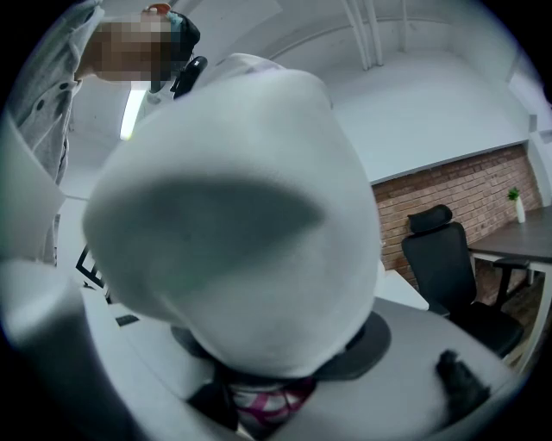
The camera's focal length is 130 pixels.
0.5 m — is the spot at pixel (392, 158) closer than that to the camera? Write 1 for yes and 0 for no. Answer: 0
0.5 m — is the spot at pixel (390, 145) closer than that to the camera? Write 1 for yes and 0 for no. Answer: 0
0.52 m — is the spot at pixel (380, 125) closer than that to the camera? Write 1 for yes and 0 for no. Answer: 0
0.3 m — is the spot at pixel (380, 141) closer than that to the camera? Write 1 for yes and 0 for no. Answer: 0
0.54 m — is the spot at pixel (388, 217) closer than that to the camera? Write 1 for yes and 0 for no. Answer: 0
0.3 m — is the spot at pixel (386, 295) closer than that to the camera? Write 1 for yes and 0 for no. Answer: 0
